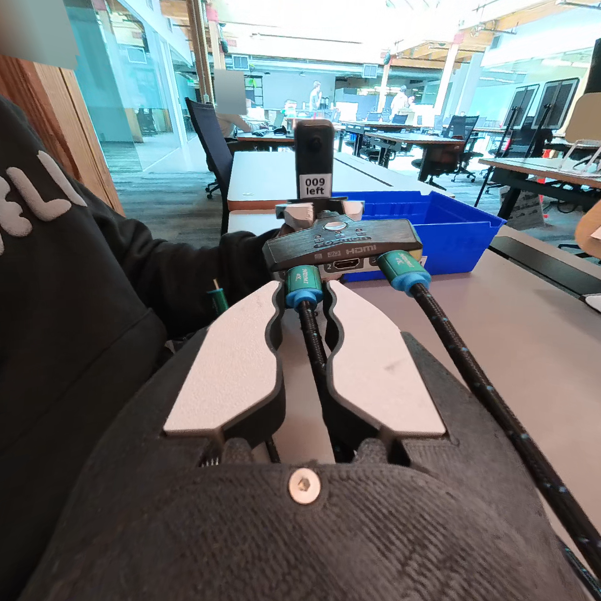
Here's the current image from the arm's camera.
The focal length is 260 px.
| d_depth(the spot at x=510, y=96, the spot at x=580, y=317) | 445.2 cm |
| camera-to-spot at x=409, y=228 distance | 16.2 cm |
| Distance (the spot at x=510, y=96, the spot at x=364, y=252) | 715.2 cm |
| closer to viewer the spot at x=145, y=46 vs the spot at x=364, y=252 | The spot at x=364, y=252 |
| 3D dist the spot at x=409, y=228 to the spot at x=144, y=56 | 661.2 cm |
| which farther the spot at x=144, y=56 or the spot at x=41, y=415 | The spot at x=144, y=56 |
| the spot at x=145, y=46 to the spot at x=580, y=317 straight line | 673.5 cm |
